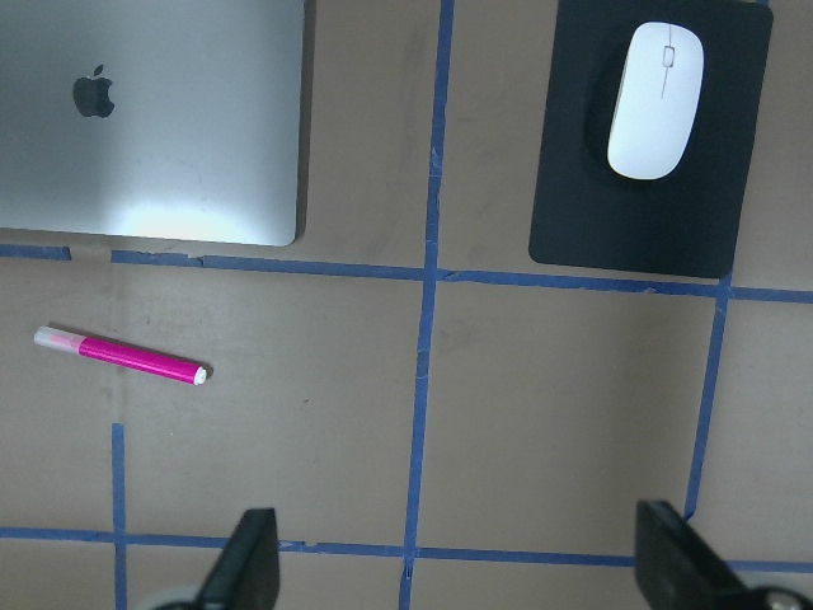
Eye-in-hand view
Tool tip moves 0.1 m along its heading. Still short of the mouse afterwards? True or false? true
What's the left-right separation from the fingertips to the mouse? right 0.170 m
